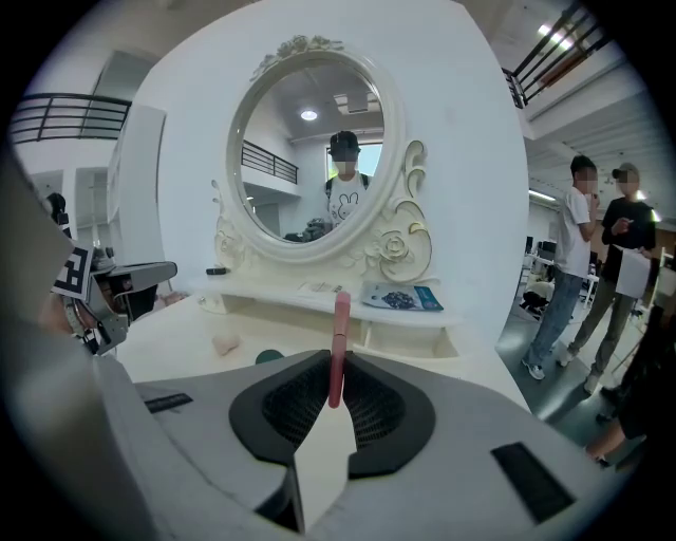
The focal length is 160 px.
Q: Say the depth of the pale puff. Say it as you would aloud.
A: Twenty-six centimetres
